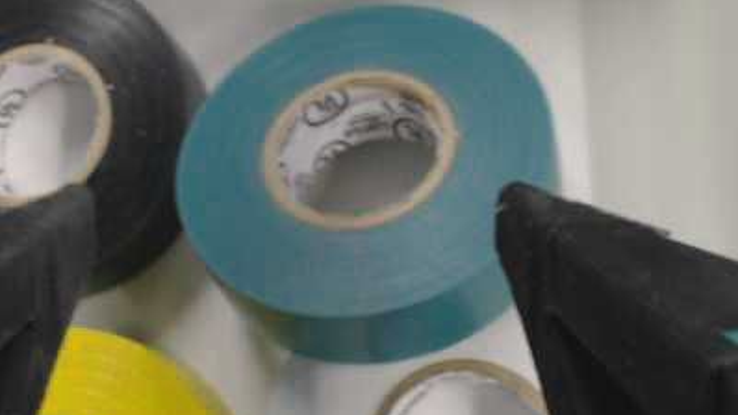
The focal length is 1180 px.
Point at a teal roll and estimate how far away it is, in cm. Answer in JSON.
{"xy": [395, 282], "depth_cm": 20.1}
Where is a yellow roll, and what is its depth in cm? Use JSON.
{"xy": [114, 389], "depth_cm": 23.2}
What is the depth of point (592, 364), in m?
0.138
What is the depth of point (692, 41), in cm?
23.6
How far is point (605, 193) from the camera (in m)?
0.240
